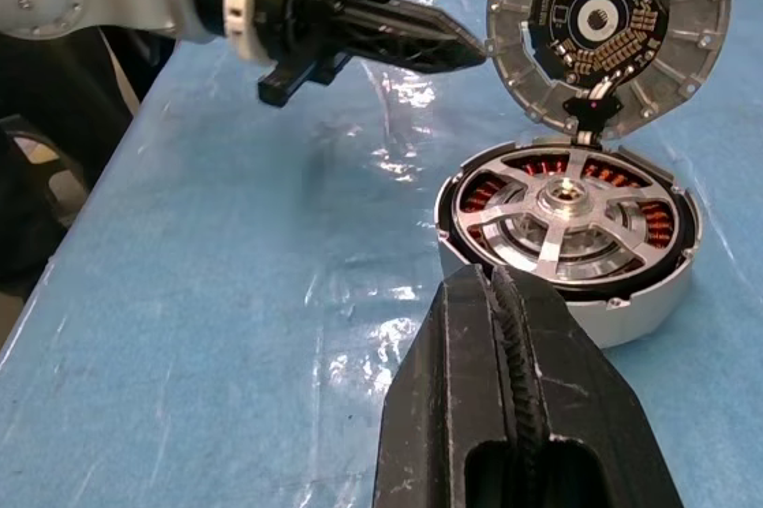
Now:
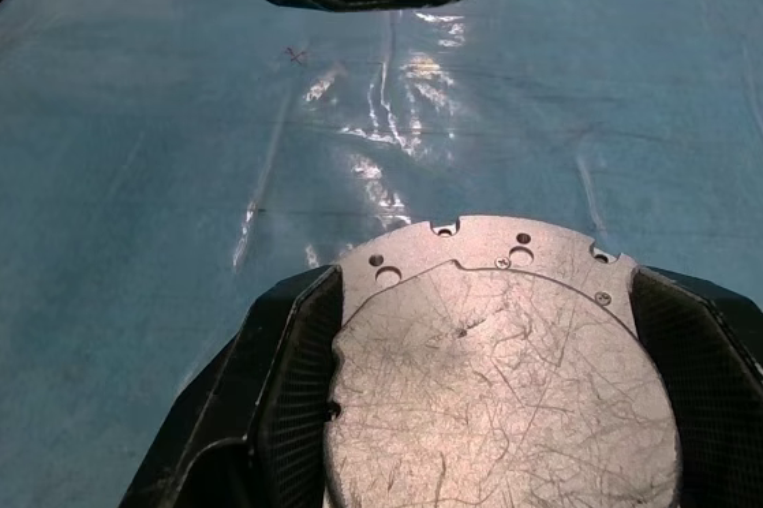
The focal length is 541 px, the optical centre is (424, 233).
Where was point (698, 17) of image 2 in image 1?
hidden
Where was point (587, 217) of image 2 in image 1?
hidden
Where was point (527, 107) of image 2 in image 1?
[484, 124]
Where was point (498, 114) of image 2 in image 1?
[466, 132]
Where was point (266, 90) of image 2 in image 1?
[314, 147]
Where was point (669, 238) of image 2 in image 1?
hidden
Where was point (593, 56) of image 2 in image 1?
hidden
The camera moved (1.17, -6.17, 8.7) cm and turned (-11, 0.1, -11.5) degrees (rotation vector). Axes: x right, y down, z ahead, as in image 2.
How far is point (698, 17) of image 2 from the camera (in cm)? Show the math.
Same point in image 1: hidden, so can't triangulate
Depth ≈ 23.6 cm
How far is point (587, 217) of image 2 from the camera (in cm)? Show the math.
Same point in image 1: hidden, so can't triangulate
Depth ≈ 16.6 cm
